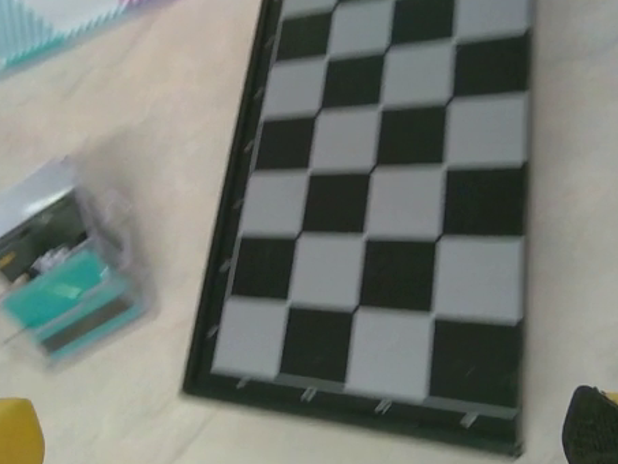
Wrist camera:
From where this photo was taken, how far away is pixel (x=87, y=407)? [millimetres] 382
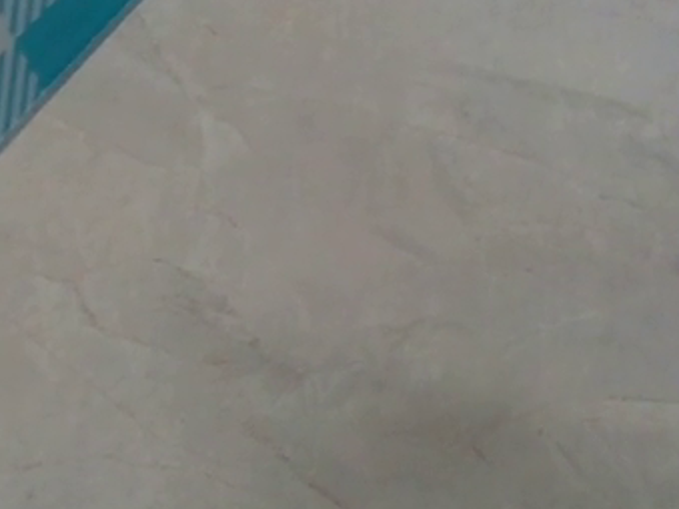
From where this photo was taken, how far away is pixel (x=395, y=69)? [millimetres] 310
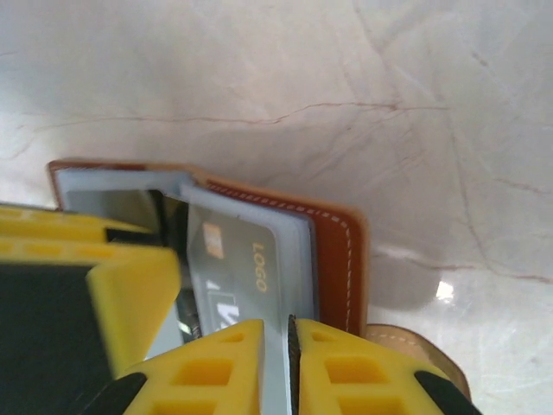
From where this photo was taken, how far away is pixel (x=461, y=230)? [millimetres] 103
